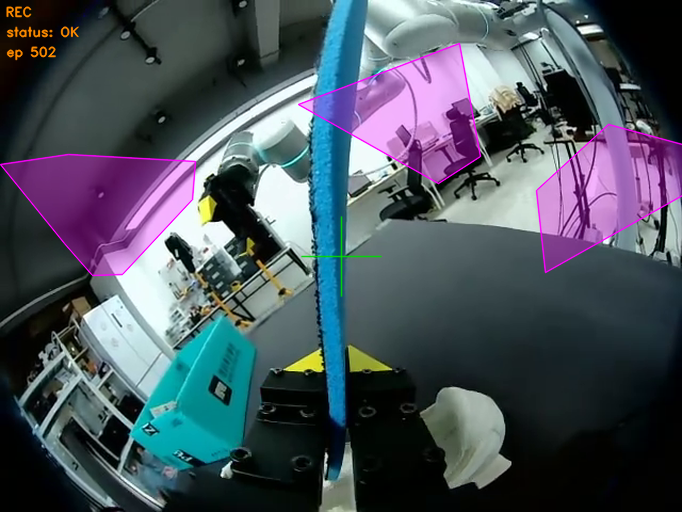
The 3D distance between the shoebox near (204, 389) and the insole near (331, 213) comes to 0.470 metres.
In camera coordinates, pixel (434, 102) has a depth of 3.066 metres.
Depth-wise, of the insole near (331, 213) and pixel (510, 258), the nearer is the insole near (331, 213).
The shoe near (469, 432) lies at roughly 0.086 metres from the camera.
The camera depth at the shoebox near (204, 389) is 0.335 metres.
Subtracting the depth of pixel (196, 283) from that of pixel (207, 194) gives -2.610 metres.
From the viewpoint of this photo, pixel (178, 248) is 2.123 metres away.
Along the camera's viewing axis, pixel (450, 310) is 0.325 metres out.
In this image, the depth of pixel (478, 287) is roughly 0.319 metres.
